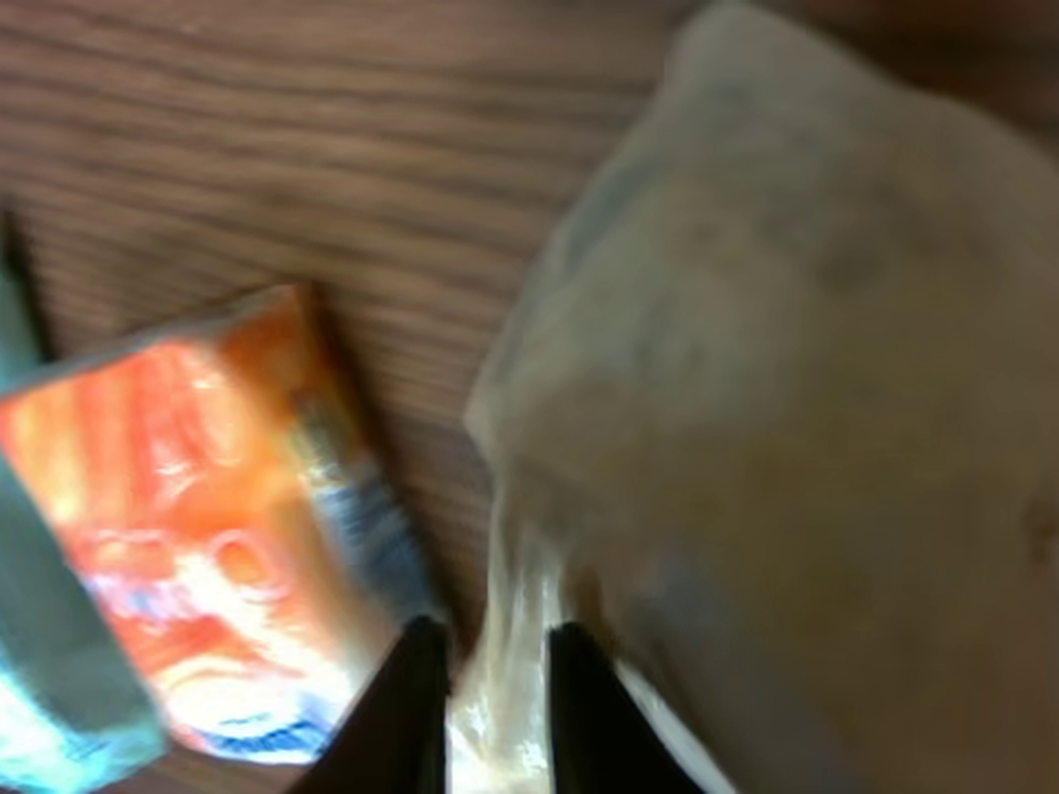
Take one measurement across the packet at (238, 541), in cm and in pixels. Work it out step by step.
True size ≈ 4.8 cm
Opposite edges: (97, 601), (384, 481)
Size in the image = √((384 - 97)² + (601 - 481)²) = 311 px
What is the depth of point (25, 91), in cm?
11.6
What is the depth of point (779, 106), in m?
0.073
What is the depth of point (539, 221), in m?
0.090
